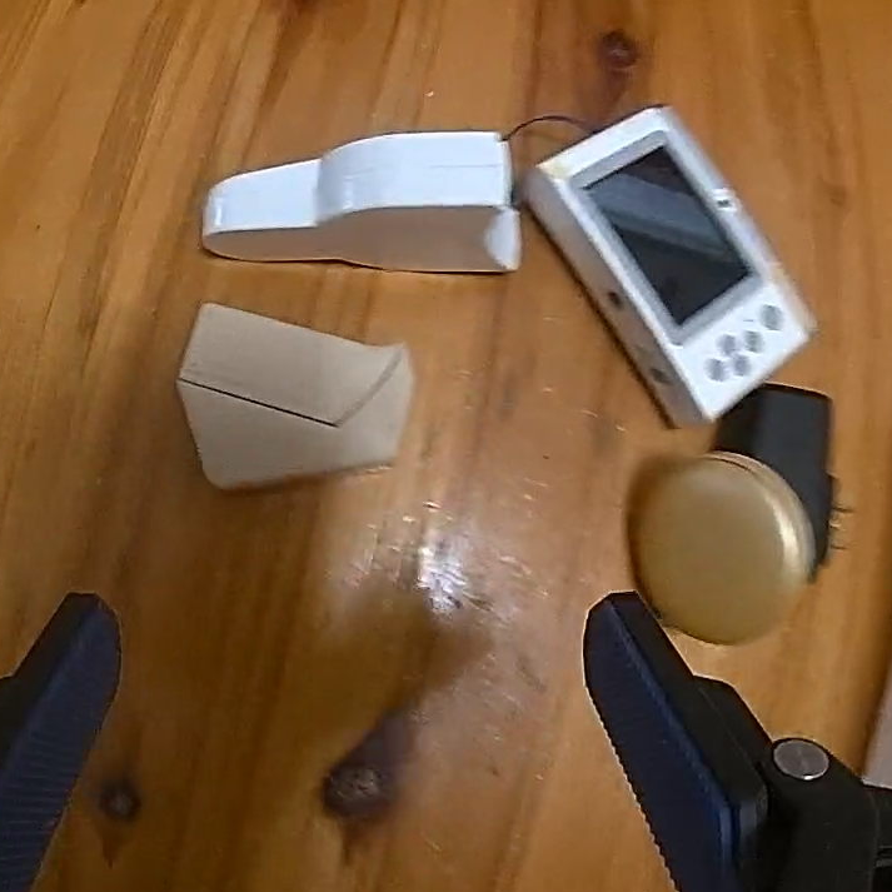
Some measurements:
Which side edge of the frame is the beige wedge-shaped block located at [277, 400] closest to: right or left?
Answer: left
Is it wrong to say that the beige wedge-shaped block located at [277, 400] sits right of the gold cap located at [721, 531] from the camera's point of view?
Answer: yes
